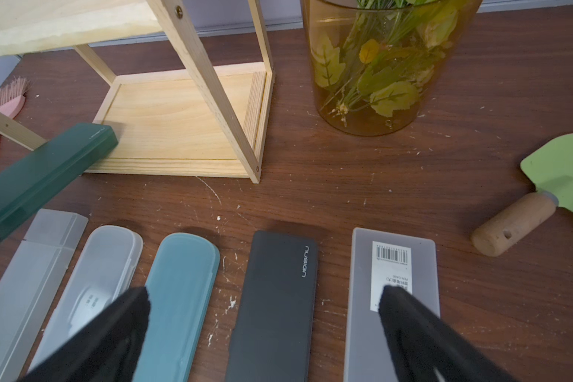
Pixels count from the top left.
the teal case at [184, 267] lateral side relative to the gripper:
left
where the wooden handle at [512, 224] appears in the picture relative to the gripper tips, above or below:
above
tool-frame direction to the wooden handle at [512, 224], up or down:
down
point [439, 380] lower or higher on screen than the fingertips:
lower
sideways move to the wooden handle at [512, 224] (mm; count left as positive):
-225
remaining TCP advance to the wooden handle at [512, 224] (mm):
110
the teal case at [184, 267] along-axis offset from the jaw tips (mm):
141
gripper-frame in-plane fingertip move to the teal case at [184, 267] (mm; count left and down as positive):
[78, 144]
